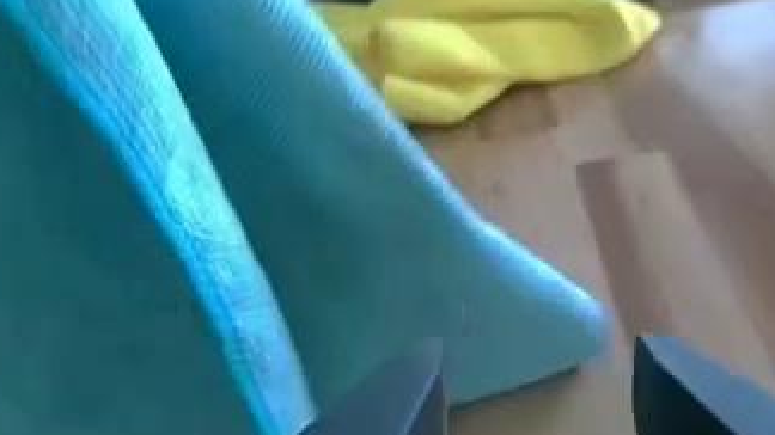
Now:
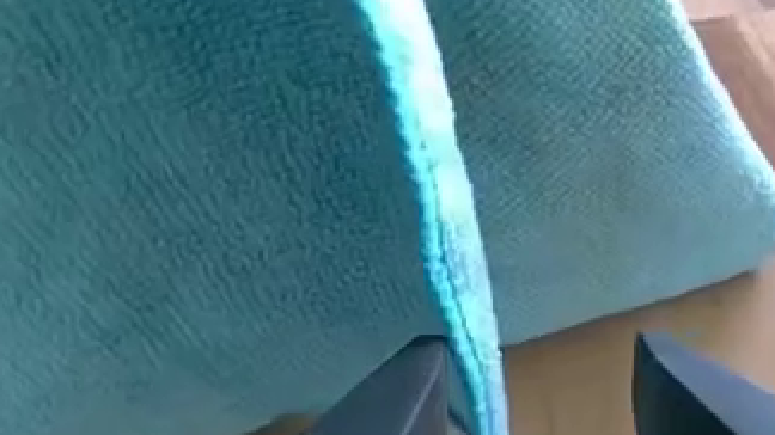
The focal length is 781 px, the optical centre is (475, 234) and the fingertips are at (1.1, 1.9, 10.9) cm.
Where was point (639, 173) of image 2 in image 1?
[452, 301]
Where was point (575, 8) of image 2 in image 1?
[366, 184]
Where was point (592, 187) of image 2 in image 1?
[417, 314]
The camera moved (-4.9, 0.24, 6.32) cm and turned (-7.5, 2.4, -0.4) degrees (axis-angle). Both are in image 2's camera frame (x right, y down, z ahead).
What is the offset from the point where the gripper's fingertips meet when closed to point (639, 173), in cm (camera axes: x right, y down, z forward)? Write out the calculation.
In image 1: (452, 301)
Lens distortion: small
Corrected for the turn = (452, 301) rotated by (7.5, -2.4, 0.4) degrees = (419, 198)
Parallax in x = 419 - 639 = -220 px
Pixels from centre = 419 - 475 = -56 px
Depth = (focal length * move right - pixels from centre * move ahead) / parallax = (781 * (-4.9) - (-56) * 6.32) / (-220) = (-3826.9 - (-353.92)) / (-220) = -3472.98 / (-220) = 15.8 cm
Right of the camera = (x - centre x) * depth / focal length = (639 - 475) * 15.8 / 781 = 3.3 cm
Down from the camera = (y - centre y) * depth / focal length = (173 - 234) * 15.8 / 781 = -1.2 cm
Offset = (right, down, depth) - fingertips = (3.3, -1.2, 15.8) - (1.1, 1.9, 10.9) = (2.2, -3.1, 4.9) cm
Between the fingers? no
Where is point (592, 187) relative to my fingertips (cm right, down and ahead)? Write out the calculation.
In image 1: (417, 314)
Lens distortion: small
Corrected for the turn = (417, 314) rotated by (7.5, -2.4, 0.4) degrees = (384, 211)
Parallax in x = 384 - 592 = -208 px
Pixels from centre = 384 - 475 = -91 px
Depth = (focal length * move right - pixels from centre * move ahead) / parallax = (781 * (-4.9) - (-91) * 6.32) / (-208) = (-3826.9 - (-575.12)) / (-208) = -3251.78 / (-208) = 15.6 cm
Right of the camera = (x - centre x) * depth / focal length = (592 - 475) * 15.6 / 781 = 2.3 cm
Down from the camera = (y - centre y) * depth / focal length = (187 - 234) * 15.6 / 781 = -0.9 cm
Offset = (right, down, depth) - fingertips = (2.3, -0.9, 15.6) - (1.1, 1.9, 10.9) = (1.2, -2.8, 4.7) cm
Between the fingers? no
